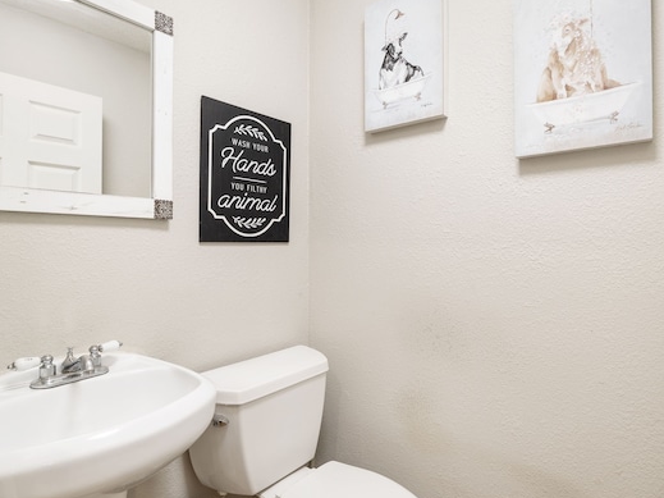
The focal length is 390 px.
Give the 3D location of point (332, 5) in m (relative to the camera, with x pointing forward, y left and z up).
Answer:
(1.57, 0.00, 0.98)

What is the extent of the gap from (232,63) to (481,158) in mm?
905

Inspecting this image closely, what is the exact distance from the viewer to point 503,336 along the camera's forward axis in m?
1.18

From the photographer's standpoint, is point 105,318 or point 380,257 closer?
point 105,318

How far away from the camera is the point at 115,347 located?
103 cm

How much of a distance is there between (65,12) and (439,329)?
1390 mm

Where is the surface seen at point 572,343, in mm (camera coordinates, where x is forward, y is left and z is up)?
(1071, -659, -259)

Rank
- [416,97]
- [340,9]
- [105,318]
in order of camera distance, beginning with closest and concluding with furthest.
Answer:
[105,318], [416,97], [340,9]

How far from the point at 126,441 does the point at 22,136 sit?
2.50 ft

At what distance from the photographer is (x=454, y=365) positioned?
1.27m

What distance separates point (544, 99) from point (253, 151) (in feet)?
3.10

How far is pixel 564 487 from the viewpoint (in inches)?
42.3

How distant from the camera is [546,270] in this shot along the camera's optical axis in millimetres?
1108

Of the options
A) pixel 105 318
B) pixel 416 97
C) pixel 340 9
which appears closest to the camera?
pixel 105 318

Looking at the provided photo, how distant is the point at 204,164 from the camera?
4.23 ft

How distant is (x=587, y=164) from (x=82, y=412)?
141 cm

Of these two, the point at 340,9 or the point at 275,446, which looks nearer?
the point at 275,446

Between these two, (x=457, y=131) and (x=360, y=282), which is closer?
(x=457, y=131)

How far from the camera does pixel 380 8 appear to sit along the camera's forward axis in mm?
1386

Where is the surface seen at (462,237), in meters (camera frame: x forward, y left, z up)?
(1.25, -0.42, 0.04)

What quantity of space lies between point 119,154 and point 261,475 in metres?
1.03

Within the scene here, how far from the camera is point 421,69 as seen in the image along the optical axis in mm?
1289

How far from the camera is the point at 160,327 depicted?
119cm
